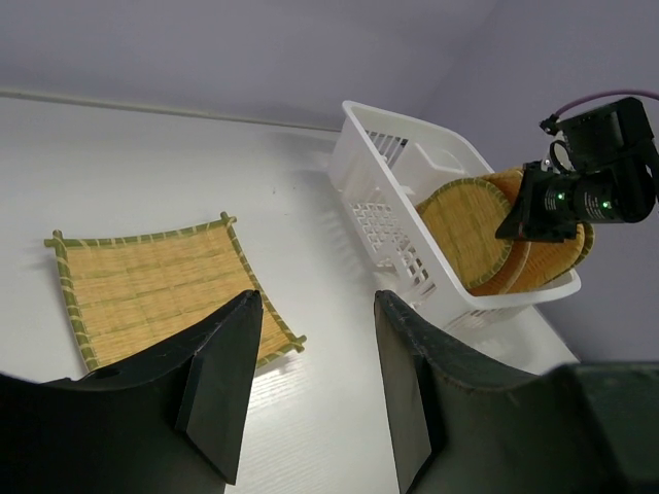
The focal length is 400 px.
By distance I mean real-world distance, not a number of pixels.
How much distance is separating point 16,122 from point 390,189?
19.89 inches

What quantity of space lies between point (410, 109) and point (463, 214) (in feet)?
1.673

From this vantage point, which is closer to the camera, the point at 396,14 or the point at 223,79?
the point at 223,79

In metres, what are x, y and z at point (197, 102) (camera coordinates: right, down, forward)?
(-0.247, -0.275, 0.732)

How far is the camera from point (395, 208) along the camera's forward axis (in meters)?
0.561

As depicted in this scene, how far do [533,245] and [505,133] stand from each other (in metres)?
0.355

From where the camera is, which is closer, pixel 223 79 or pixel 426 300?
pixel 426 300

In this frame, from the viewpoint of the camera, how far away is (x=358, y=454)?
435 mm

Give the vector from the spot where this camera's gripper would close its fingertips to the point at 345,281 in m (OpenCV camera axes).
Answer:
(0.025, 0.027, 0.455)

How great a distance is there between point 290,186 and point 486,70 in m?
0.542

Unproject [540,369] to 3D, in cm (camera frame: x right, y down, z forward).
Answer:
(35.2, 19.9, 67.8)

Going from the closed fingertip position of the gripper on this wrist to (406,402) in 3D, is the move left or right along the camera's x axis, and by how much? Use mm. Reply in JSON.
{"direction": "right", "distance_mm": 22}

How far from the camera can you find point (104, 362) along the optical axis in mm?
375

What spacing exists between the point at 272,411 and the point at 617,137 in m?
0.439

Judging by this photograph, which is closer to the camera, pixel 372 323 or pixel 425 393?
pixel 425 393

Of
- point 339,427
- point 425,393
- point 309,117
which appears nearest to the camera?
point 425,393

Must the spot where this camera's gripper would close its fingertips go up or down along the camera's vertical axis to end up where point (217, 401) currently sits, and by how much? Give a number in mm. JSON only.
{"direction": "down", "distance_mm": 18}

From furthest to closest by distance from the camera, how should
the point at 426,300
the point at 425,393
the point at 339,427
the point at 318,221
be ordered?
1. the point at 318,221
2. the point at 426,300
3. the point at 339,427
4. the point at 425,393

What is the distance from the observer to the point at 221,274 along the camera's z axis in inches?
19.86

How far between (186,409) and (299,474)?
1.217 ft

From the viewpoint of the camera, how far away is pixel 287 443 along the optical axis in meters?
0.409

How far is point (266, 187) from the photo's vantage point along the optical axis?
0.666 m

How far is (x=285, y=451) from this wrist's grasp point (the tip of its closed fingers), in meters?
0.315

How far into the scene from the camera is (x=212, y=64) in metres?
0.691

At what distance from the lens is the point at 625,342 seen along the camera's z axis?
0.741m

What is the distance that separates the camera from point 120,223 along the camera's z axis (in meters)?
0.492

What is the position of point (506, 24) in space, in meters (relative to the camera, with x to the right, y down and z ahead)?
(0.368, -0.485, 0.844)
